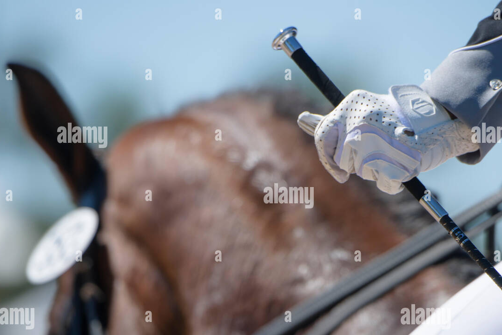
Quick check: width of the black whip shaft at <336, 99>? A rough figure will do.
13 mm
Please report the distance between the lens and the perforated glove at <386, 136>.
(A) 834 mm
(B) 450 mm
(A) 834 mm
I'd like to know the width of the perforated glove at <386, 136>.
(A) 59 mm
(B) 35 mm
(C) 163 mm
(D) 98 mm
(D) 98 mm
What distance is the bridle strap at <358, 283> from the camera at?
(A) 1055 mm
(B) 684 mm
(A) 1055 mm
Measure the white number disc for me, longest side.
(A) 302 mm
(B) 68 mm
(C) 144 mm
(C) 144 mm
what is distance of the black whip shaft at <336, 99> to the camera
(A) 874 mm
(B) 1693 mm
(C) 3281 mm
(A) 874 mm
